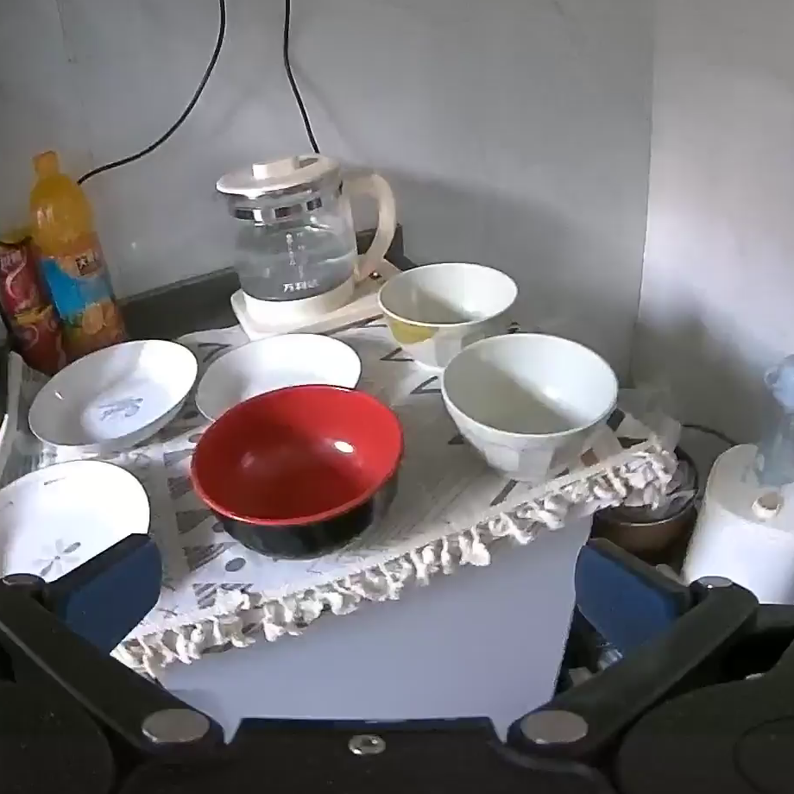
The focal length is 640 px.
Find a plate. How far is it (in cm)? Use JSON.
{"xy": [283, 360], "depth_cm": 71.7}
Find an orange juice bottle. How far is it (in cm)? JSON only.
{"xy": [62, 220], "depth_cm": 67.7}
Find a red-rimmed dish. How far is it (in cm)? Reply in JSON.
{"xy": [297, 469], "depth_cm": 54.4}
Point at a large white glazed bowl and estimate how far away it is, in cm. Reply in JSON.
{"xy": [527, 399], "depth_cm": 60.5}
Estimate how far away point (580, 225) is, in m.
1.114
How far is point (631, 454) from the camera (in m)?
0.559
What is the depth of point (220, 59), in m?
0.733
